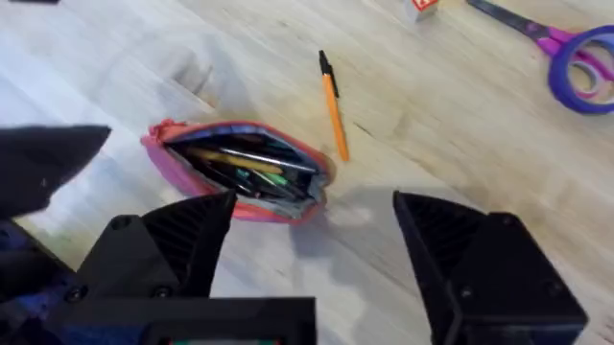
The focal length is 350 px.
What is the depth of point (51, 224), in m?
0.479
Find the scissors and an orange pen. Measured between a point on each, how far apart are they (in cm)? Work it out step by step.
Scissors: pixel (561, 43), depth ≈ 41.9 cm
Orange pen: pixel (331, 90), depth ≈ 44.6 cm
Offset in the image plane ≈ 27.8 cm
Depth offset = 44.6 - 41.9 = 2.7 cm
Total distance = √(offset in the image plane² + depth offset²) = √(27.8² + 2.7²) = 27.9 cm
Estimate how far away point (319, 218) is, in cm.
44.5
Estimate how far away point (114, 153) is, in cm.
47.7
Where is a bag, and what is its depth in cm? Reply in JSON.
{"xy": [209, 157], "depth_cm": 41.1}
